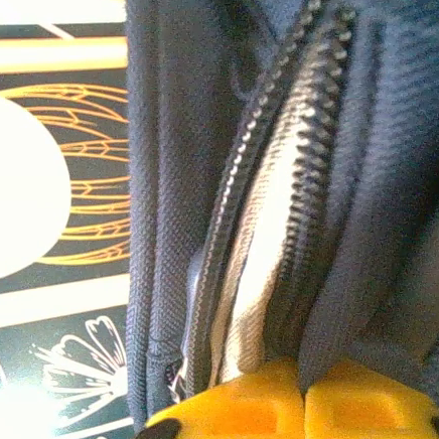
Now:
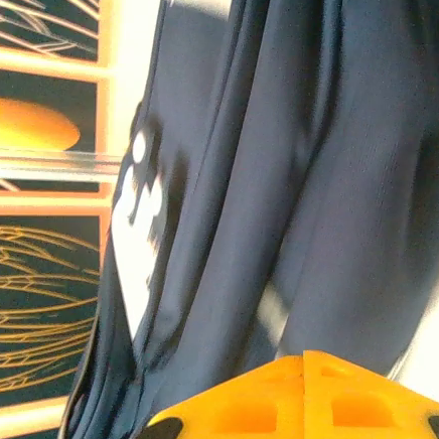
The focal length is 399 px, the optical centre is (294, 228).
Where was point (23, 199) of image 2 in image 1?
[80, 50]
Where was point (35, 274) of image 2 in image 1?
[110, 139]
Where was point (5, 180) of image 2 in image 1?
[57, 26]
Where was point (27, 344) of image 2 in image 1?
[116, 216]
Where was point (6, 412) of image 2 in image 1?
[108, 282]
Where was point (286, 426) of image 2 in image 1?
on the gripper
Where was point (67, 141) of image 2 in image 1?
out of view
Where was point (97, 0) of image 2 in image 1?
out of view
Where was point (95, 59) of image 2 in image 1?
out of view
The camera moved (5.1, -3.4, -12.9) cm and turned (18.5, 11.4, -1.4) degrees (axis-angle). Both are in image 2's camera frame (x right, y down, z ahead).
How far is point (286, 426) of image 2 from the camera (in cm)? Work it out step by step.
Same point in image 1: it moves with the camera, so can't triangulate
Depth: about 6.1 cm
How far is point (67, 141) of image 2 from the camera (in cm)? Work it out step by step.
Same point in image 1: out of view, so can't triangulate
Depth: about 67.5 cm
